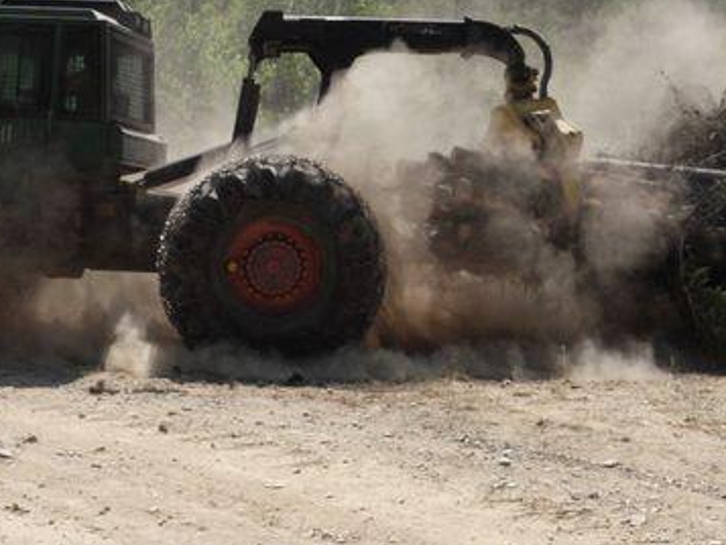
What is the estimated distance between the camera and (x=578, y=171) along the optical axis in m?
10.0

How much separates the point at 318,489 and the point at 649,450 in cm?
195

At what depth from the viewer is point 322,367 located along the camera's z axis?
31.4 feet

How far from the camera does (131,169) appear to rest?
1038 cm

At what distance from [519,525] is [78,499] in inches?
77.1

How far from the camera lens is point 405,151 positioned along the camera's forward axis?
10.6 metres

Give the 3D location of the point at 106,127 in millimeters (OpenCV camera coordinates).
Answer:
(-1903, -1090, 10082)

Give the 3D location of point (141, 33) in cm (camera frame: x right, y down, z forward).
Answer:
(-185, -200, 1124)

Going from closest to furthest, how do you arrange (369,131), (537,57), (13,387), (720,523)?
1. (720,523)
2. (13,387)
3. (369,131)
4. (537,57)

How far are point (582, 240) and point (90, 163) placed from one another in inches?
147

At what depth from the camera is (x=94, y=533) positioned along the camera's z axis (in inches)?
224

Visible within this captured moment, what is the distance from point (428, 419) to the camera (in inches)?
316

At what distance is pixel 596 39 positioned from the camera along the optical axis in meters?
16.3

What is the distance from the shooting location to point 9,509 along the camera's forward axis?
19.7ft

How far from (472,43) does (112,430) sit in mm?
4506

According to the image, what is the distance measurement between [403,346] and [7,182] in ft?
10.4

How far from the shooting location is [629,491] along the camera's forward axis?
254 inches

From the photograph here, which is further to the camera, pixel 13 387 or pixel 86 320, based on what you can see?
pixel 86 320

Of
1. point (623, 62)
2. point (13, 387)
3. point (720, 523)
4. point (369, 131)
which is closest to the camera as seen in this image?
point (720, 523)

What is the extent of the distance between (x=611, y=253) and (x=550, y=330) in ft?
2.48

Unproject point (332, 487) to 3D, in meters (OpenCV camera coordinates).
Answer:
(-0.14, 1.00, 6.46)

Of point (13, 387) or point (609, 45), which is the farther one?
point (609, 45)

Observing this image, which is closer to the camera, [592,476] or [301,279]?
[592,476]
